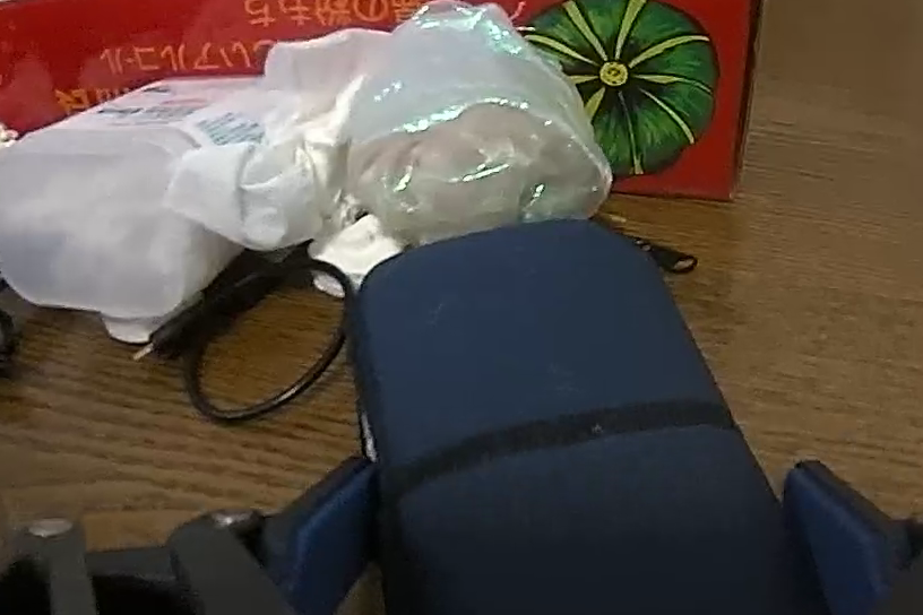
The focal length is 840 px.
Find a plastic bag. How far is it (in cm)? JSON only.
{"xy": [468, 130], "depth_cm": 18.6}
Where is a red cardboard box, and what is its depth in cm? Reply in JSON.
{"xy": [85, 8], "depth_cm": 23.0}
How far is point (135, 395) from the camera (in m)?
0.19
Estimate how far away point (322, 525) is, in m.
0.11
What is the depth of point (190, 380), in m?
0.19
